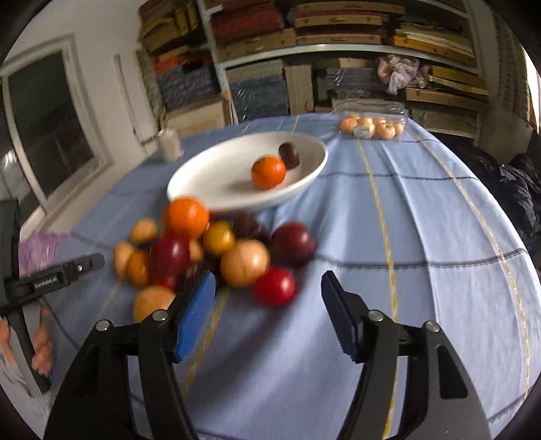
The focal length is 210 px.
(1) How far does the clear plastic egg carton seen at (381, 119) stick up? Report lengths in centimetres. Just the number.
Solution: 6.9
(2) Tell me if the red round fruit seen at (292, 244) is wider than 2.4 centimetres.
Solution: yes
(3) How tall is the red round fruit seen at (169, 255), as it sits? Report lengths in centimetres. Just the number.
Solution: 5.3
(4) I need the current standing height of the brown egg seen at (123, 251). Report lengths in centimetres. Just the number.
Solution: 3.9
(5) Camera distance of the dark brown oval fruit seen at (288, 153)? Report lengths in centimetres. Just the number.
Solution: 30.4
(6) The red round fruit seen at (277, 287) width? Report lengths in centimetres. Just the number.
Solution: 3.2
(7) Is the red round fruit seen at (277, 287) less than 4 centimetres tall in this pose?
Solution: yes
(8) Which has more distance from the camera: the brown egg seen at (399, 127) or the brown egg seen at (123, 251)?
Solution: brown egg seen at (399, 127)
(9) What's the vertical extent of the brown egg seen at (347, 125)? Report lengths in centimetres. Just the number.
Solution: 2.6
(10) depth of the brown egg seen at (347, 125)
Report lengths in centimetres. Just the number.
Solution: 41.5
